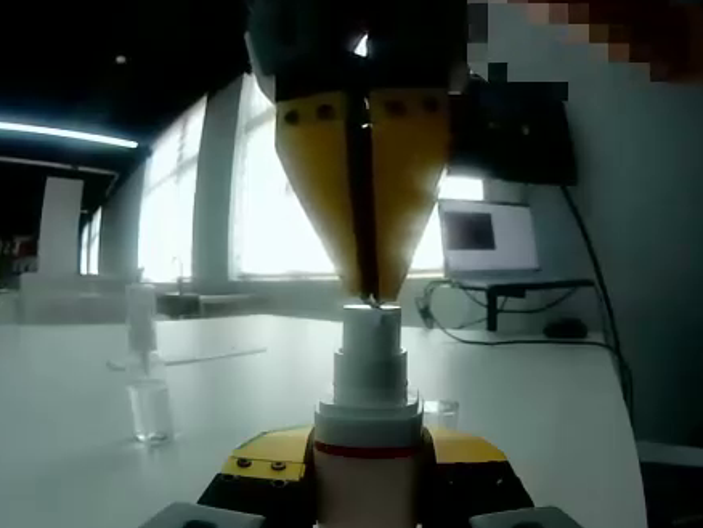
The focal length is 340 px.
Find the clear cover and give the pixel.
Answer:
[148, 408]

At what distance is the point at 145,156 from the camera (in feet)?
12.177

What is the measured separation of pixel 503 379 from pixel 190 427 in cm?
36.3

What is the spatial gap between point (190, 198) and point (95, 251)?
2907mm

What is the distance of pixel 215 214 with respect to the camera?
98.96 inches

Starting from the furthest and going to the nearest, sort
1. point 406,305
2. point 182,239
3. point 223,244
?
point 182,239 → point 223,244 → point 406,305

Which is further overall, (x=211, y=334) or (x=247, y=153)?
(x=247, y=153)

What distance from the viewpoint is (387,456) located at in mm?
76

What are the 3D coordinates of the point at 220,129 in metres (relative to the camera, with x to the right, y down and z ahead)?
(-1.114, -1.163, 2.614)

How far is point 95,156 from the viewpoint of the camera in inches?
136.57

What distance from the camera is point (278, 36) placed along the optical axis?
0.084 metres

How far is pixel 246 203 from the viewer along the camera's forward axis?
2.311m

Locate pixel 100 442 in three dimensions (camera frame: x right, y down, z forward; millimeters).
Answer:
(-200, 137, 187)

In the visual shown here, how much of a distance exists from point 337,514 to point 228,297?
1948mm

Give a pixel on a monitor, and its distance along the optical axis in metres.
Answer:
(488, 239), 0.989 metres

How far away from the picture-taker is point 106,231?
4406 mm

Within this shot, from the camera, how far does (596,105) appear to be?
2.706 ft

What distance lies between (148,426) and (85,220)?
225.16 inches

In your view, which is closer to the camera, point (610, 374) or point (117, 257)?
point (610, 374)
